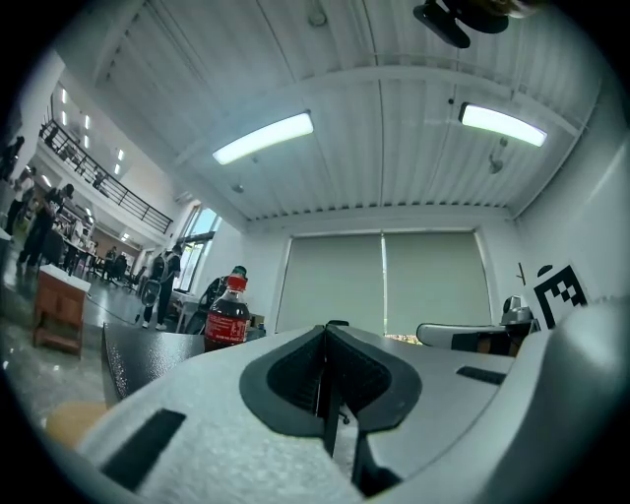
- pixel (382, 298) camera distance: 81.8 in
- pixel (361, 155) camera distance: 62.3 in
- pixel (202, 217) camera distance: 191.2 in
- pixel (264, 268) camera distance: 106.7 in
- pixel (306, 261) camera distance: 104.7 in
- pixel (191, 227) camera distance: 193.9 in
